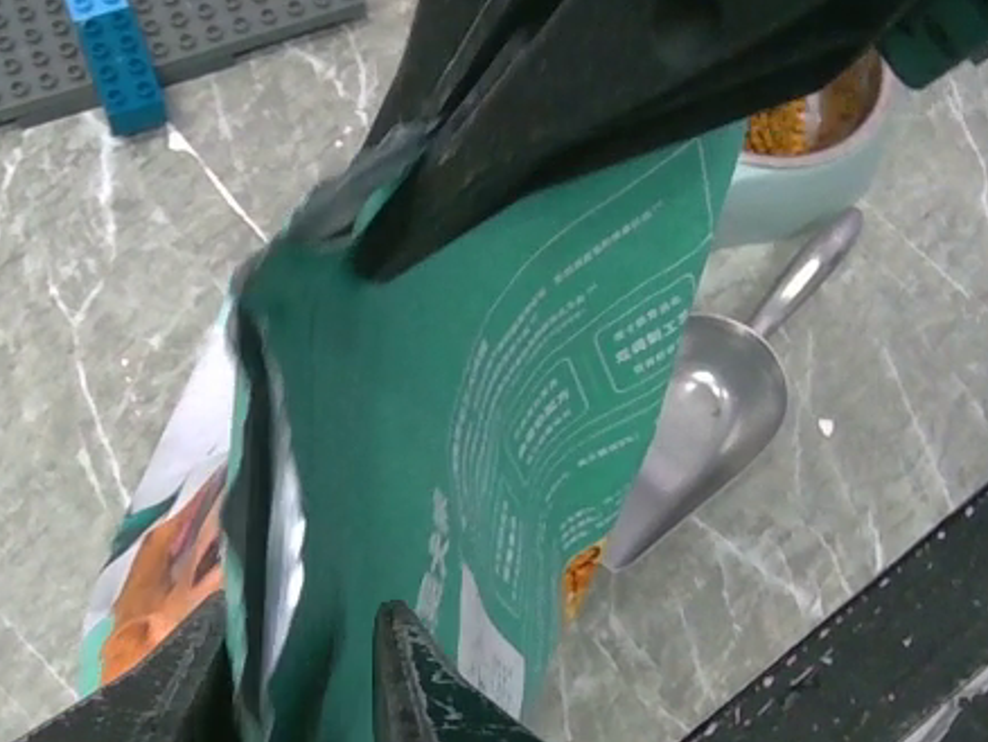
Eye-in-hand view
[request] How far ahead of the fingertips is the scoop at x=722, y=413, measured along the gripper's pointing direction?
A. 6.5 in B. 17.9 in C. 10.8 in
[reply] C
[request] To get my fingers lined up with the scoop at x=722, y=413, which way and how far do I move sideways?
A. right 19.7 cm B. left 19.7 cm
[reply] A
